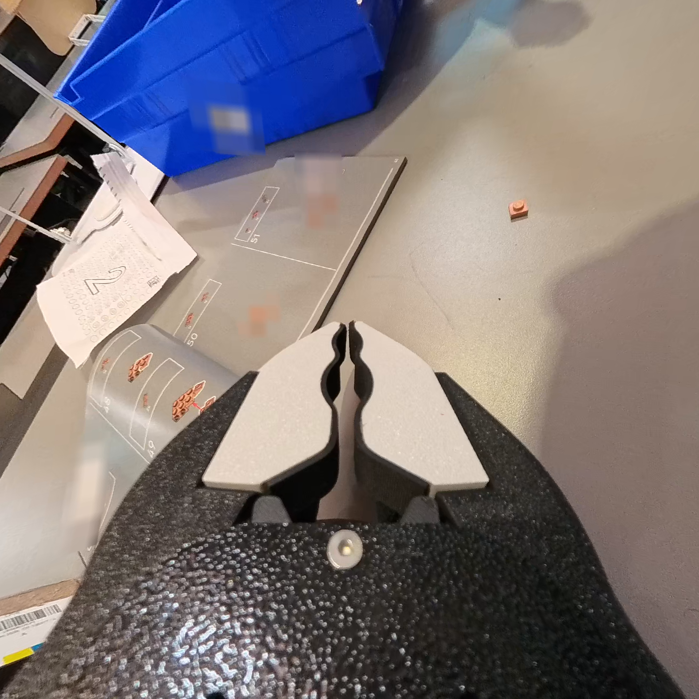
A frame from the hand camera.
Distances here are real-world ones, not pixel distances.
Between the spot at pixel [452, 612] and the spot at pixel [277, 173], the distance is 12 in.
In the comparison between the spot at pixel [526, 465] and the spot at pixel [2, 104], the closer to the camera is the spot at pixel [526, 465].
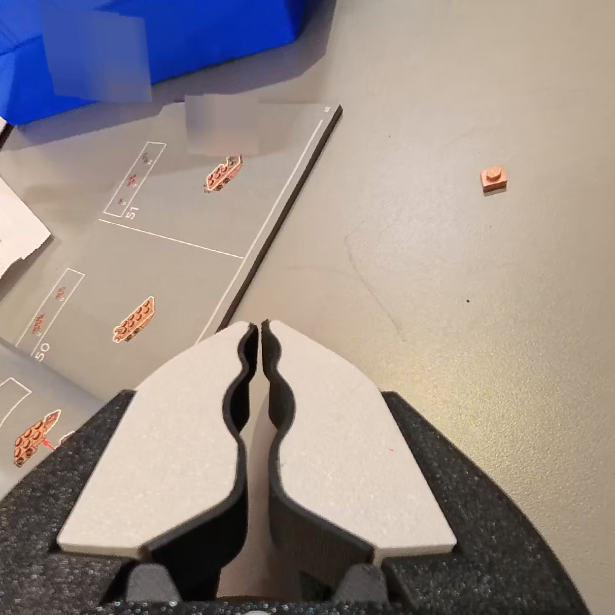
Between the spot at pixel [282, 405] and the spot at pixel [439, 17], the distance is 9 in.
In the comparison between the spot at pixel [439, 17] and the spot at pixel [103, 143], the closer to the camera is the spot at pixel [439, 17].
